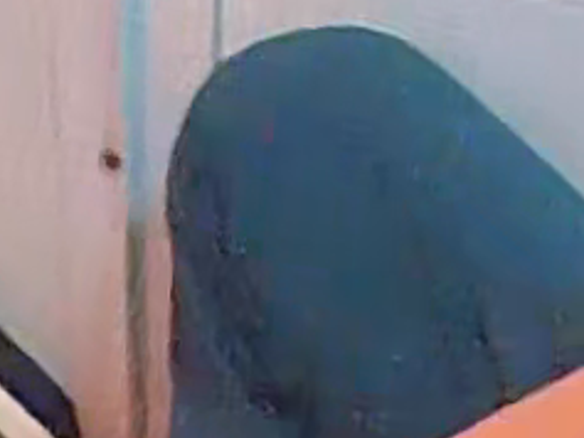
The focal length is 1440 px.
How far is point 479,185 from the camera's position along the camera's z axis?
529mm

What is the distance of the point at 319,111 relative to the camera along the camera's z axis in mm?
518

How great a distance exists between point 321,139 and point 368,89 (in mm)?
25

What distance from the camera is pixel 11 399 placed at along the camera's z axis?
2.498 ft

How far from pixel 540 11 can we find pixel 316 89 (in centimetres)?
9.3

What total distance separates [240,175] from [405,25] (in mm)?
90

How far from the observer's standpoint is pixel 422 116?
1.702 feet

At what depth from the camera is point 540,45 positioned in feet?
1.79

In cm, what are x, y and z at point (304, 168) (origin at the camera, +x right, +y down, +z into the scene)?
(0.5, -1.9, 52.8)

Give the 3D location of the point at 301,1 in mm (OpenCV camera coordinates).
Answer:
(4, -86, 569)

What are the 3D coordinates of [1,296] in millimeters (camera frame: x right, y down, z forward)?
(-158, 42, 795)

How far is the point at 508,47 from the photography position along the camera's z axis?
55.0 cm

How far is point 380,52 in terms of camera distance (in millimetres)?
529

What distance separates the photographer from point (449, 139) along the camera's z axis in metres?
0.52

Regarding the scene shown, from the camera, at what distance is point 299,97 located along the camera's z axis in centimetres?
51.8
